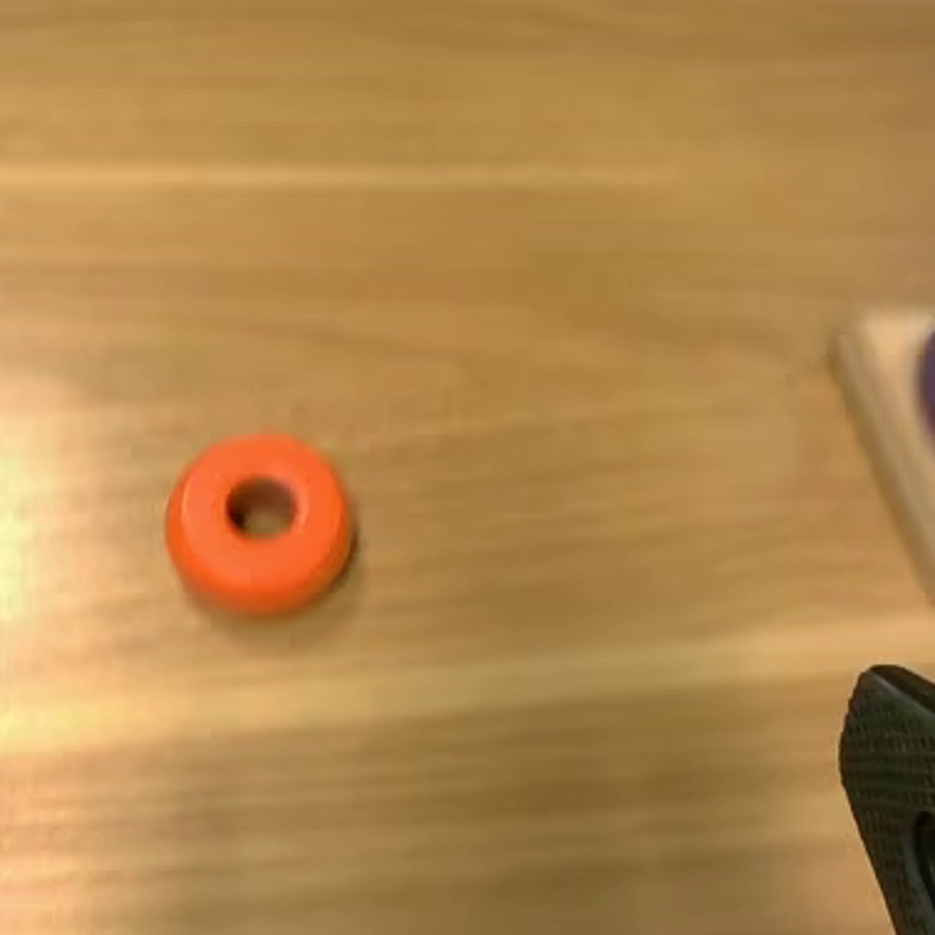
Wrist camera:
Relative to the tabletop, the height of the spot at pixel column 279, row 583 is 2 centimetres.
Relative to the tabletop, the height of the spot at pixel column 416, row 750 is 0 centimetres.
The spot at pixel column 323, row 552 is 2 centimetres above the tabletop.
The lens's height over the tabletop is 22 centimetres.
